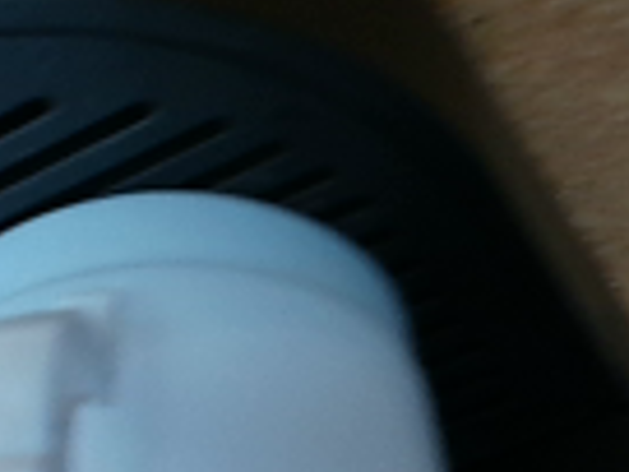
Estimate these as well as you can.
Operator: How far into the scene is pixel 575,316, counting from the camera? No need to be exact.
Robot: 185 millimeters
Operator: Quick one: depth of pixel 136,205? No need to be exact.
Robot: 159 millimeters
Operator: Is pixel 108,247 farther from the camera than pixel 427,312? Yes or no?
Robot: no
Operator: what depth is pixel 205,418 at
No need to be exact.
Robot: 138 millimeters
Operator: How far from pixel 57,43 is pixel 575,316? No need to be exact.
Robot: 78 millimeters
